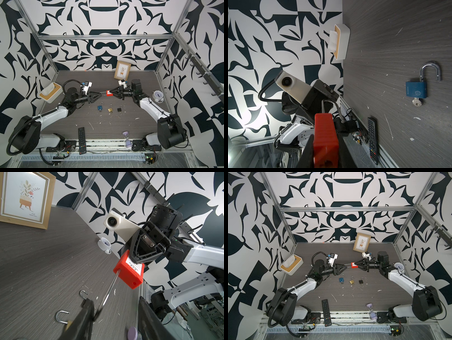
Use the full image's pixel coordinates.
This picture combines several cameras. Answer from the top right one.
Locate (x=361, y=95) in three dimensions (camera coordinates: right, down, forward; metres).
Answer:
(0.103, 0.054, 0.500)

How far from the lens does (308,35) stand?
641 mm

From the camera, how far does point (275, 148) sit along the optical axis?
382 mm

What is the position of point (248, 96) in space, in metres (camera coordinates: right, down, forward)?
(-0.661, 0.082, 0.584)

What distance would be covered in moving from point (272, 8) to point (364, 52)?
0.616m

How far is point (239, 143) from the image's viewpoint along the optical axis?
0.634 meters

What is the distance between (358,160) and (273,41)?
89.1 cm

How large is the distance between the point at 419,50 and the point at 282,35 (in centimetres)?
69.8

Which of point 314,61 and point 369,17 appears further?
point 314,61

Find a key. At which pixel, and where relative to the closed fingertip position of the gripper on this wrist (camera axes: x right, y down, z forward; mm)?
[416, 103], offset (193, -9, 161)

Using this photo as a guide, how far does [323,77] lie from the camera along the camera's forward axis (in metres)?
0.750

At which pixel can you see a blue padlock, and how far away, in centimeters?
[416, 91], 24.5 centimeters

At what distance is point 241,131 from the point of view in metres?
0.617

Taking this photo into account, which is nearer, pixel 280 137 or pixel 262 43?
pixel 280 137

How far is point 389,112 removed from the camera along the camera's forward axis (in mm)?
342

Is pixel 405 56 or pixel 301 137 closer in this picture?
pixel 405 56

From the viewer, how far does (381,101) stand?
0.370 m

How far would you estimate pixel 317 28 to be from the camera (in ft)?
2.138
